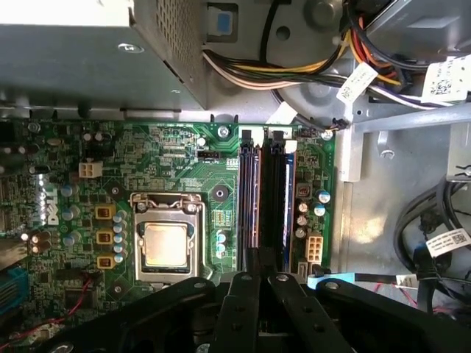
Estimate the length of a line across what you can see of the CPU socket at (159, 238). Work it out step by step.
Real size ≈ 5.0 cm
Edge pixels: (134, 238), (204, 238)
Size in the image = 204 − 134 = 70 px
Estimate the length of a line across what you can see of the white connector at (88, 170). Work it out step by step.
Real size ≈ 1.4 cm
Edge pixels: (79, 170), (101, 170)
Size in the image = 101 − 79 = 22 px
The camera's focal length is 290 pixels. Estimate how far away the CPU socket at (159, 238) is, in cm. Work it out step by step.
Distance from the camera = focal length × real size ÷ size in the image = 290 × 5.0 ÷ 70 = 20.7 cm
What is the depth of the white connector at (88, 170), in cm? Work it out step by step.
Distance from the camera = focal length × real size ÷ size in the image = 290 × 1.4 ÷ 22 = 18.5 cm
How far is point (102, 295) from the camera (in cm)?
21.7
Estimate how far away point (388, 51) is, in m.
0.182
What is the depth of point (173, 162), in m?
0.206
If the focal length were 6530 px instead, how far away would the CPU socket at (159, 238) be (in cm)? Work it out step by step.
Distance from the camera = focal length × real size ÷ size in the image = 6530 × 5.0 ÷ 70 = 466.4 cm
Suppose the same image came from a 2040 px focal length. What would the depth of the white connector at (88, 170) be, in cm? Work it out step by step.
Distance from the camera = focal length × real size ÷ size in the image = 2040 × 1.4 ÷ 22 = 129.8 cm
